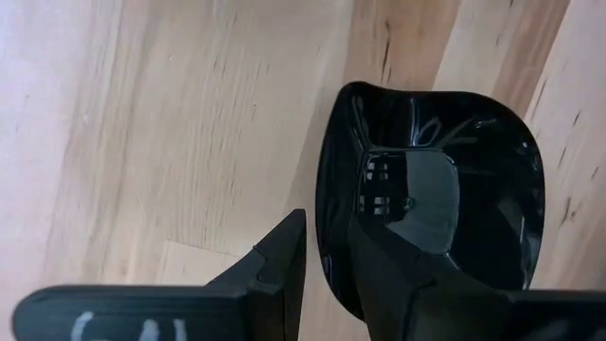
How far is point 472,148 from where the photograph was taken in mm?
116

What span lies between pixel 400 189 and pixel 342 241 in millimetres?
29

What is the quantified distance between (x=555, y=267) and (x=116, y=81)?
0.688 feet

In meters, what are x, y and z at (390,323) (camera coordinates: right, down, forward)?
(0.020, 0.035, 0.071)

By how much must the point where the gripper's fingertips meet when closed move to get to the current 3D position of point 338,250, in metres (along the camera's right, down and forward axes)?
(0.002, 0.009, 0.003)

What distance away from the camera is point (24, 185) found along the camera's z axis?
0.385 ft

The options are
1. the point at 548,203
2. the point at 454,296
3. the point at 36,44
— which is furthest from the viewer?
the point at 548,203

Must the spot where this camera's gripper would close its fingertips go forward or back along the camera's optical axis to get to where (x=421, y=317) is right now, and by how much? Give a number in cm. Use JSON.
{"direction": "back", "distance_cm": 5.2}

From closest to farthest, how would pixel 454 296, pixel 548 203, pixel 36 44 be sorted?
1. pixel 454 296
2. pixel 36 44
3. pixel 548 203

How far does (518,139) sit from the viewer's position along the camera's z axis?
0.12m

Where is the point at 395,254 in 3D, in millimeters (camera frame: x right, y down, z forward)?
(21, 19, 72)

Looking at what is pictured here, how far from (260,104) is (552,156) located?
132mm

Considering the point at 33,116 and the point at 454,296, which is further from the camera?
the point at 33,116

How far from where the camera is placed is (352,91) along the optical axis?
116 mm

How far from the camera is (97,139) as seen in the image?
118mm

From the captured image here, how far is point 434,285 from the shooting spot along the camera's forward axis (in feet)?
0.19

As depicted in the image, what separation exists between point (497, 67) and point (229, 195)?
0.411ft

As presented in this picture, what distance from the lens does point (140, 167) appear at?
0.12 meters

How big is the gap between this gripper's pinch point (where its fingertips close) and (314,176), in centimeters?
2.7

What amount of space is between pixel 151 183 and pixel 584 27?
19.4 centimetres

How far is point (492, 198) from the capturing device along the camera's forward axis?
11.8cm

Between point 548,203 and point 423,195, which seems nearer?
point 423,195

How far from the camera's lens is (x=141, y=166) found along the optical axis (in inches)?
4.76

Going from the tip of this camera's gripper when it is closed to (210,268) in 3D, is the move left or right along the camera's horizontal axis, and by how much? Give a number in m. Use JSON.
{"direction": "left", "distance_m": 0.050}

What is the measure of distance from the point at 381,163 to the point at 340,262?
0.130 feet

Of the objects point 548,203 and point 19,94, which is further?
point 548,203

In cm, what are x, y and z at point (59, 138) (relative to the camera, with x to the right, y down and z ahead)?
(-9.5, -1.3, 11.6)
